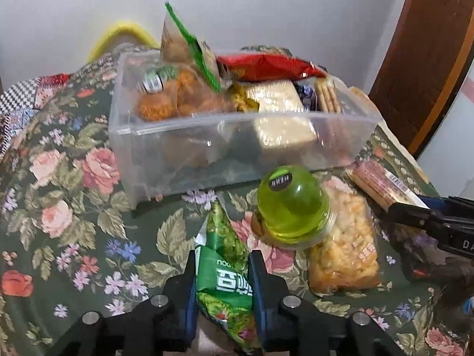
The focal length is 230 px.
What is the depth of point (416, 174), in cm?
26.7
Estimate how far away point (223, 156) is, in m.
0.17
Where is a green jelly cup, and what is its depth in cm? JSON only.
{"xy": [292, 208], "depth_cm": 13.8}
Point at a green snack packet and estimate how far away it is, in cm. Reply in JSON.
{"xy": [227, 283], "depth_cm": 9.4}
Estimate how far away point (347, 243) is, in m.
0.14
